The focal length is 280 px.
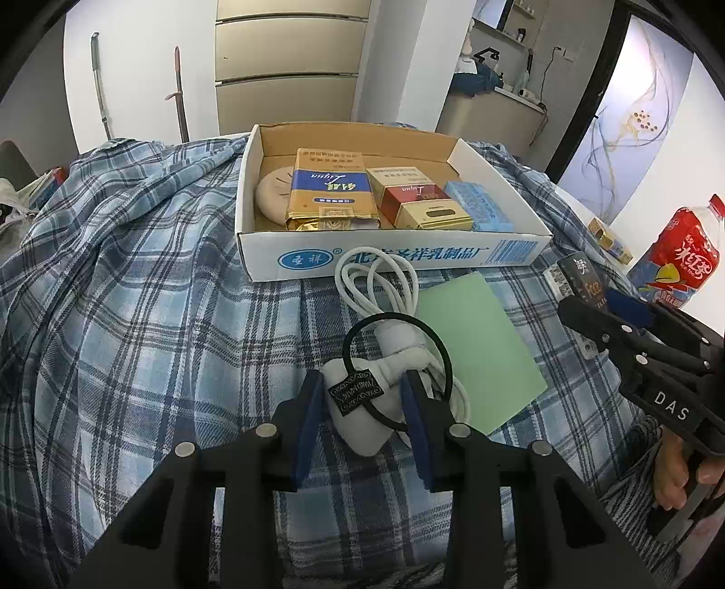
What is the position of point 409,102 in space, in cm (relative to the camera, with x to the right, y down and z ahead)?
(21.3, -92.6, 100.8)

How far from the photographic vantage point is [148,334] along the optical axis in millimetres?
128

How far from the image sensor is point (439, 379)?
0.120 m

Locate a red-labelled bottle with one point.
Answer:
[679,258]

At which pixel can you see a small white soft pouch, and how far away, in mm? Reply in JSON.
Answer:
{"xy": [360, 412], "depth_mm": 109}

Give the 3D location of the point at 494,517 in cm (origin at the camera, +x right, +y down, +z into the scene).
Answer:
(2.9, 4.6, 4.3)

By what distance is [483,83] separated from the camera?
2.999ft

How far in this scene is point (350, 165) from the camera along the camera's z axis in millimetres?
188

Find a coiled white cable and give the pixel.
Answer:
(374,276)

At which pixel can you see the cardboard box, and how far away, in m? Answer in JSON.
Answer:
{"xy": [446, 256], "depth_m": 0.181}

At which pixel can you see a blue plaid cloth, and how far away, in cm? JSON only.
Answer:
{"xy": [136, 318], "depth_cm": 13.2}

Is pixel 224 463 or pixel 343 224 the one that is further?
pixel 343 224

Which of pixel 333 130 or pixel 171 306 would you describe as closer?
pixel 171 306

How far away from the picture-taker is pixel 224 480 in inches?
2.38

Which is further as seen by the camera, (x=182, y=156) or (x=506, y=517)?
(x=182, y=156)

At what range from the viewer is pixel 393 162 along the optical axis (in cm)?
28.2

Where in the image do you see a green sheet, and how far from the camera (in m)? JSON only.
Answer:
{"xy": [480, 348], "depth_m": 0.155}

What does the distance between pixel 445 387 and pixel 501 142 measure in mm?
1767

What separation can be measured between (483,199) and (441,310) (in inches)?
5.05

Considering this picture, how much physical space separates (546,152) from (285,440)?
7.214ft

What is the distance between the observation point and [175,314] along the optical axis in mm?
139

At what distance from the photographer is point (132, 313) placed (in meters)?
0.134

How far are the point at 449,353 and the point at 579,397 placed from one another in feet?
0.397
